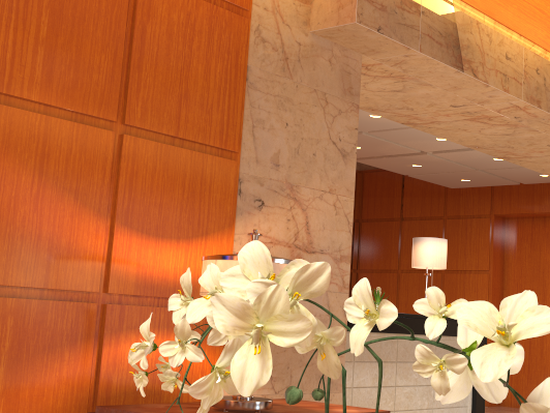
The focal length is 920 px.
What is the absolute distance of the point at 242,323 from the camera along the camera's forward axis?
1.12m

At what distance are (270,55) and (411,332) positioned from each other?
4214 mm

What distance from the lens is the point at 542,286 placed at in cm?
1263

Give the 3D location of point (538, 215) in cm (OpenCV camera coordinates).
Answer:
(371, 14, 1268)

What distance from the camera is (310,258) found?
544 centimetres

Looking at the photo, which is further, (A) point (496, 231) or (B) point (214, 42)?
(A) point (496, 231)

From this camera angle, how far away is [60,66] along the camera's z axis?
13.8ft

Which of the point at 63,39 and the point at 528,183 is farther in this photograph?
the point at 528,183

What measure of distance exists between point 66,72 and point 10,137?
16.2 inches

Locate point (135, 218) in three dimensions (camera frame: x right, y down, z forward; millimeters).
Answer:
(-658, 57, 4467)

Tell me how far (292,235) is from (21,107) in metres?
1.83

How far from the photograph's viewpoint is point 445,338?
9274 millimetres

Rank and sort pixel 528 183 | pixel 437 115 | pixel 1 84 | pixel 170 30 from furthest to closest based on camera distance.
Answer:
pixel 528 183, pixel 437 115, pixel 170 30, pixel 1 84

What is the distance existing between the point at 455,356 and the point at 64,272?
3312mm

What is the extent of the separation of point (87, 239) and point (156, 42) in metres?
1.05

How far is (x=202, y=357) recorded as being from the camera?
1148 mm

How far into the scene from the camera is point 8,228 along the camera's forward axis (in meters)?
3.99

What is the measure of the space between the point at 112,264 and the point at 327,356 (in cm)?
328

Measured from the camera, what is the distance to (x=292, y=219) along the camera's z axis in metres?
5.33

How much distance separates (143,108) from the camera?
14.8ft

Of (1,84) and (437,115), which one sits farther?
(437,115)

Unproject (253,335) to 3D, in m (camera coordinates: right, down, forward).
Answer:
(-0.02, 0.15, 1.10)

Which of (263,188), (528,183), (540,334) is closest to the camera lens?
(540,334)
